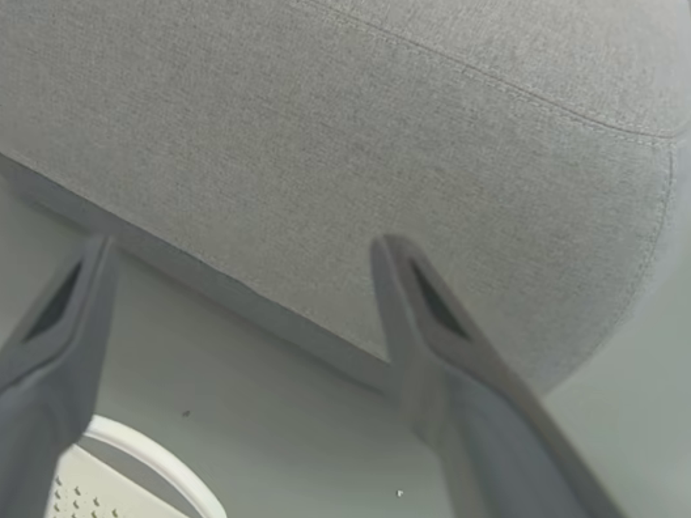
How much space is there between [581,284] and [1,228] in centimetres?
48.0

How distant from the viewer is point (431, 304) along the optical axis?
0.296 feet

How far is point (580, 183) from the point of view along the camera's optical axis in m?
0.355

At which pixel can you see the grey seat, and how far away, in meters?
(323, 50), 0.351 meters

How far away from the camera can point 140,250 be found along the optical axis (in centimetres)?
51.9

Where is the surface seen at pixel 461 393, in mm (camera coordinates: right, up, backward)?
(13, -15, -78)

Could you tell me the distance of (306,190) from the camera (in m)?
0.390

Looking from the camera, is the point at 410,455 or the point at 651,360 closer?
the point at 410,455

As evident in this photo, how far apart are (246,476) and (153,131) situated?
259 millimetres

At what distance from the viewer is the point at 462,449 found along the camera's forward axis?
76 millimetres

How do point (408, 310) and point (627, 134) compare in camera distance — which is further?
point (627, 134)

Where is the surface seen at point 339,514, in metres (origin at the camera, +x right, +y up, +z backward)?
(-0.006, -0.182, -0.493)

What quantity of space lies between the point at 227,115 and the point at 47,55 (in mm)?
139

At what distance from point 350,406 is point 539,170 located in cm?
27.8

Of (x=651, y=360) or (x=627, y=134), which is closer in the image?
(x=627, y=134)

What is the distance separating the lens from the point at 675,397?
69.4 cm

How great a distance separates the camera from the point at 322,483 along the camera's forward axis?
19.84 inches

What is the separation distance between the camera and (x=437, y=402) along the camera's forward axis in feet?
0.270
